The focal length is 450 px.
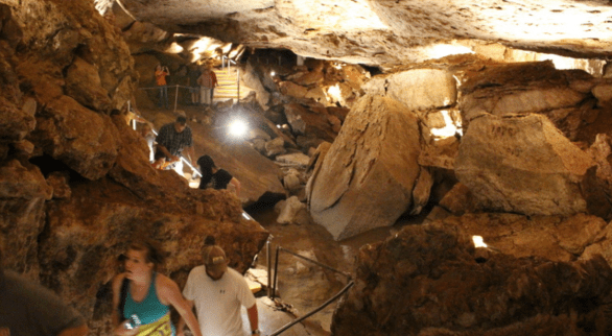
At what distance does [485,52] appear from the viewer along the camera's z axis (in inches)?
369

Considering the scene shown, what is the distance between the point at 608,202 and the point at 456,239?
167 inches

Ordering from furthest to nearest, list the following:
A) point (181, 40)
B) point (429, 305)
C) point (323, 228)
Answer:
1. point (181, 40)
2. point (323, 228)
3. point (429, 305)

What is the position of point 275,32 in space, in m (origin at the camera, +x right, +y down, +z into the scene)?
(-0.70, -3.09, 10.21)

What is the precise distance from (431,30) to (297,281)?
509 centimetres

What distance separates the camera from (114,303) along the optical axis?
113 inches

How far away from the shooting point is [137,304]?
9.20 ft

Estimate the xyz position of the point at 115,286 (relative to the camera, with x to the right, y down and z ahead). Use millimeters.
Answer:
(-1214, 755, 2849)

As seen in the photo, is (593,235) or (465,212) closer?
(593,235)

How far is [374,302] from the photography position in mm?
3669

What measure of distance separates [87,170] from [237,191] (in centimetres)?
301

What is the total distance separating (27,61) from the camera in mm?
4154

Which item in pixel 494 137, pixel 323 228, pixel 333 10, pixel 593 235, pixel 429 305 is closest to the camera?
pixel 429 305

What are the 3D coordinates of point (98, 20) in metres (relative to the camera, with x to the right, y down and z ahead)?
(-2.30, -1.64, 4.96)

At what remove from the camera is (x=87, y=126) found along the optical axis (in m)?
4.09

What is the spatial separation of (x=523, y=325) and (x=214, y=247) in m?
2.23

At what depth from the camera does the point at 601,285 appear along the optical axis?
11.2 ft

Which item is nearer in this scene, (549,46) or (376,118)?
(549,46)

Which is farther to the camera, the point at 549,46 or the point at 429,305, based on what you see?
the point at 549,46

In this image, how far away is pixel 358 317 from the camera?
3.74 meters

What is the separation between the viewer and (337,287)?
813 centimetres

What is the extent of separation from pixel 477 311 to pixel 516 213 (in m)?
4.42

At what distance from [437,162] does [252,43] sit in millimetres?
5621
